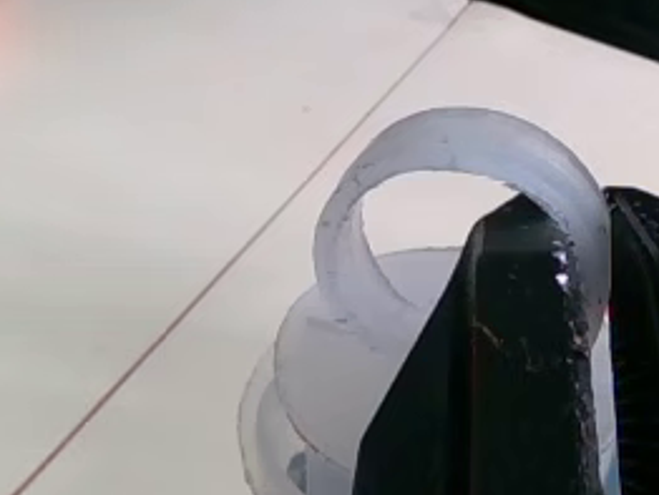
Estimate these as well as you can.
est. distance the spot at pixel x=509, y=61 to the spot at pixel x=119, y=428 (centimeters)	38
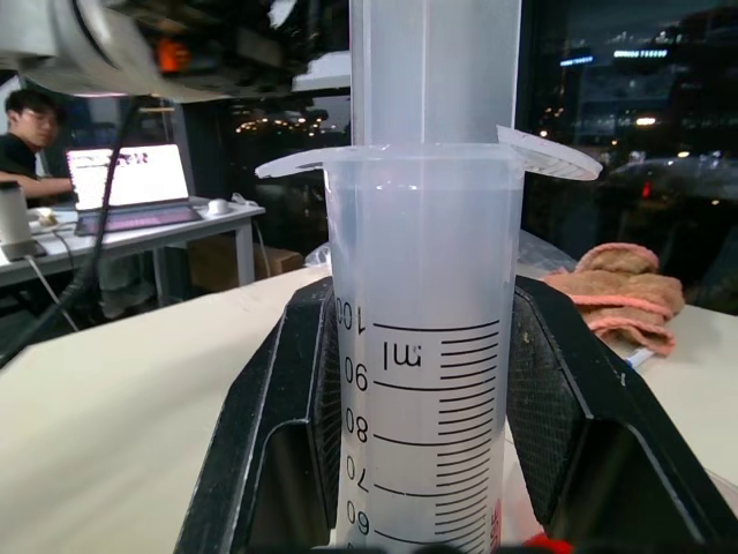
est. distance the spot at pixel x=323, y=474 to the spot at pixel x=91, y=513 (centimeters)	33
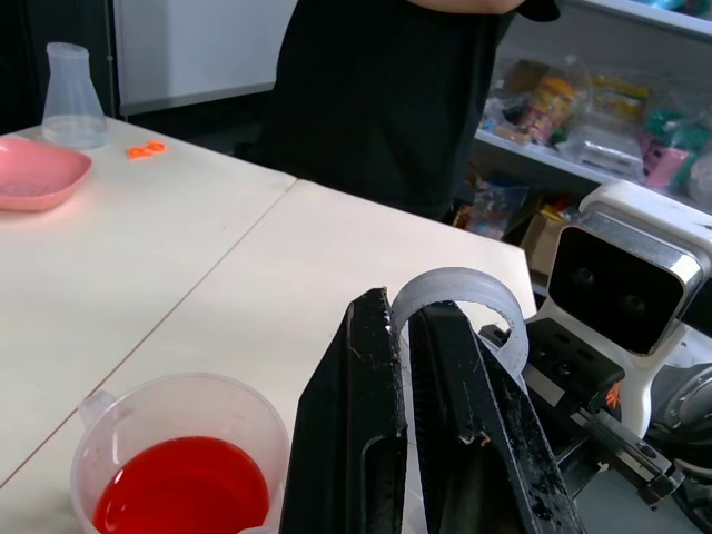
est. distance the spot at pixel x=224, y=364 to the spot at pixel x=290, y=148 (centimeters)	52
